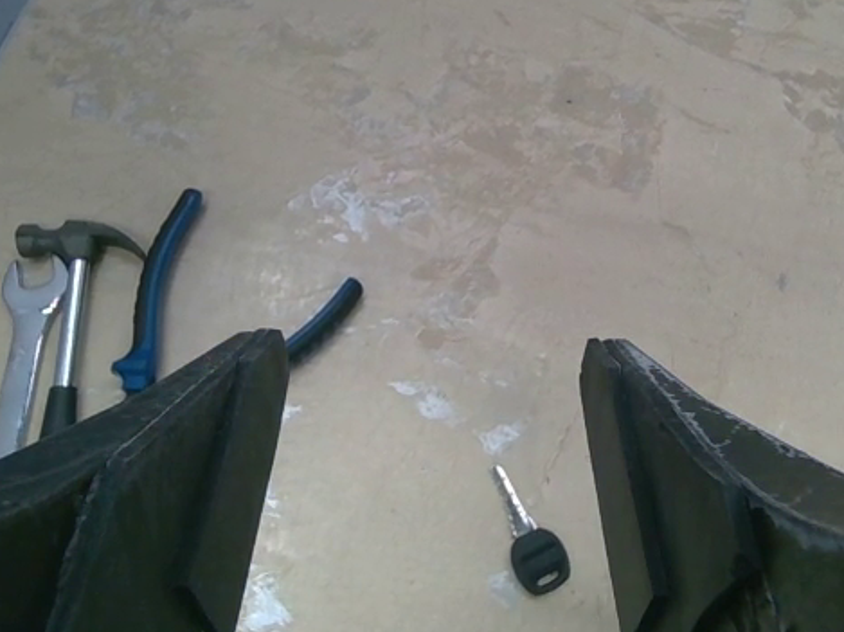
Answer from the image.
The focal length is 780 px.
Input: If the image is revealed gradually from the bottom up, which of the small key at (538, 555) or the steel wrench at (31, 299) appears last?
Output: the steel wrench
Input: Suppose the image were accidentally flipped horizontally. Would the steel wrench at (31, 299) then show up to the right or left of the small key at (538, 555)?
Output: right
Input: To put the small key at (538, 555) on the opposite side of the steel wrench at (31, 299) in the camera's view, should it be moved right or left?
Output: left
